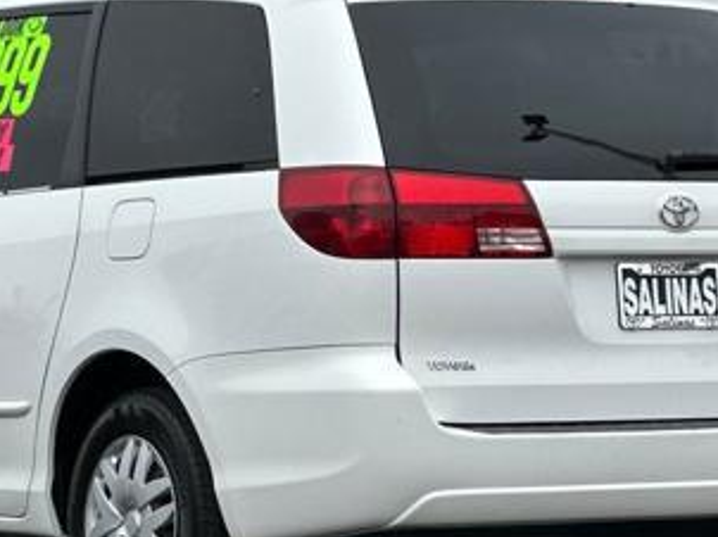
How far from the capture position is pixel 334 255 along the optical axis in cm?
854

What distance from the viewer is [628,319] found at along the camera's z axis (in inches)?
346

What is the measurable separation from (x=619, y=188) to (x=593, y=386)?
51 cm

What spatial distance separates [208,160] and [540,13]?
96 centimetres

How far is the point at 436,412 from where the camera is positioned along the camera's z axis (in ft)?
28.0

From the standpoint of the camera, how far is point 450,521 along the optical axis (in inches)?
337

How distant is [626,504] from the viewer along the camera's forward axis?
28.8 ft

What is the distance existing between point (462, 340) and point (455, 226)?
28 centimetres

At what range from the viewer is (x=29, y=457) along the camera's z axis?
9.50m

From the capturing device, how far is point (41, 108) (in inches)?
381

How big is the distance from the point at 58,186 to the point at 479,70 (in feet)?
4.31

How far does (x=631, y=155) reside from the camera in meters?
8.91

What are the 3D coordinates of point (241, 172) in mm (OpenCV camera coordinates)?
(-301, -246, 8833)

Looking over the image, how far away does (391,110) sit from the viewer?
8.73m

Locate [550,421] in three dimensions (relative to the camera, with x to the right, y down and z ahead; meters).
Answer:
(0.48, 0.38, 8.69)

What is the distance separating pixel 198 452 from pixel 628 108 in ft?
4.70

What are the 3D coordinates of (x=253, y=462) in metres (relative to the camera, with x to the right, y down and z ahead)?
(-0.26, 0.48, 8.64)

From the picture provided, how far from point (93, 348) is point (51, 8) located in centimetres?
120
